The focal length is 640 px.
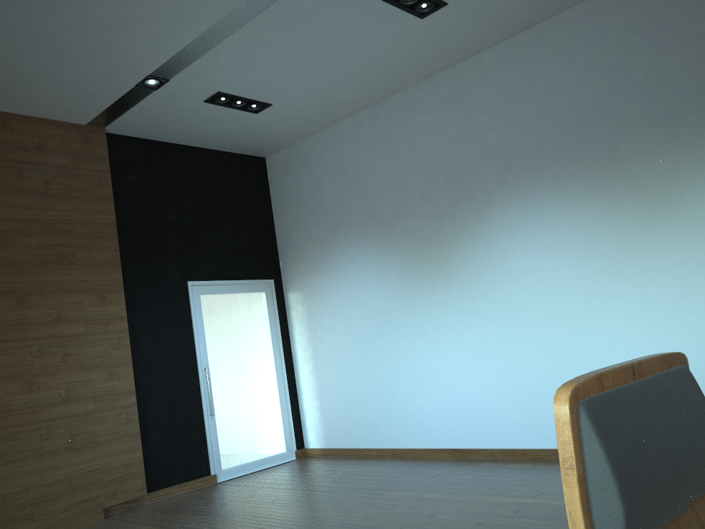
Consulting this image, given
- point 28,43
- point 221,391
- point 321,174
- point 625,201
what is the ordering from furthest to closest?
1. point 321,174
2. point 221,391
3. point 625,201
4. point 28,43

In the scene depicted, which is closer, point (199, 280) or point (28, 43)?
point (28, 43)

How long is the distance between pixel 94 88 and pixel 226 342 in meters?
2.95

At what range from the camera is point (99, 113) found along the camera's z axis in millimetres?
6024

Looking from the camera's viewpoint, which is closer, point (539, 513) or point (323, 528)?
point (539, 513)

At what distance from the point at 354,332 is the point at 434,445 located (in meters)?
1.51

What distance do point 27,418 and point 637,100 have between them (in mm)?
5578

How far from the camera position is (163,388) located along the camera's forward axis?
6357 mm

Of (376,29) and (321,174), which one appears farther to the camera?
(321,174)

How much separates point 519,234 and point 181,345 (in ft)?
11.8

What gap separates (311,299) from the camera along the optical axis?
24.5 feet

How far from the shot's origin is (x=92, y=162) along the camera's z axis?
6207 millimetres

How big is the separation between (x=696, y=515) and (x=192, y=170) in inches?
269

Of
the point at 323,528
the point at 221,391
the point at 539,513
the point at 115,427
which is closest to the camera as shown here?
the point at 539,513

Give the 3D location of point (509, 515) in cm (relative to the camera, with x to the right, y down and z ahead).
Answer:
(100, 160, 399)

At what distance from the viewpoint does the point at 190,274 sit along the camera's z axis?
6.87m

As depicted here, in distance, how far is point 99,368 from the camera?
5828 mm

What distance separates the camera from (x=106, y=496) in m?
5.63

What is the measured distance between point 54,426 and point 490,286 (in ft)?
13.3

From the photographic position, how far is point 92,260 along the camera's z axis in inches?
236

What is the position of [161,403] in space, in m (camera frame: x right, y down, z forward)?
(-1.92, 1.40, 6.31)

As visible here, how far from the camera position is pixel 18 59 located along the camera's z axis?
4.86 m

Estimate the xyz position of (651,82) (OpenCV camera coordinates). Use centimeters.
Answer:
(227, -138, 493)
